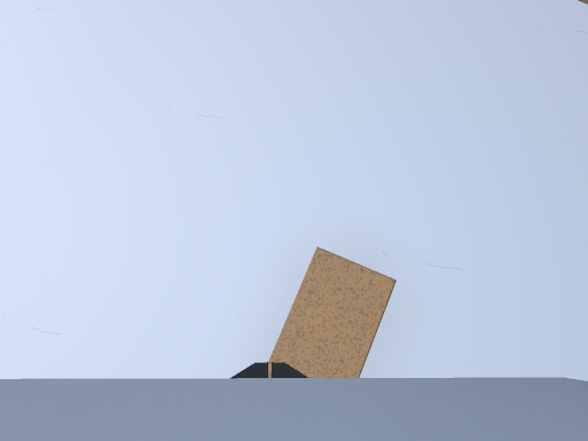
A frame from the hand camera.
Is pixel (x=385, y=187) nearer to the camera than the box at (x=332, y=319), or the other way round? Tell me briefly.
That would be the box at (x=332, y=319).

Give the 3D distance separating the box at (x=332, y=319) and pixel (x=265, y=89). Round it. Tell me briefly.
Estimated: 18 cm.

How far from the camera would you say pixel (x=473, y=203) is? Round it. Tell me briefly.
I'd say 26 cm.

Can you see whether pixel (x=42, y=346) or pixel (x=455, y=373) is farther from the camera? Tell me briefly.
It's pixel (x=42, y=346).

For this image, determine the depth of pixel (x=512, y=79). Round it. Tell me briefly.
Estimated at 27 cm.

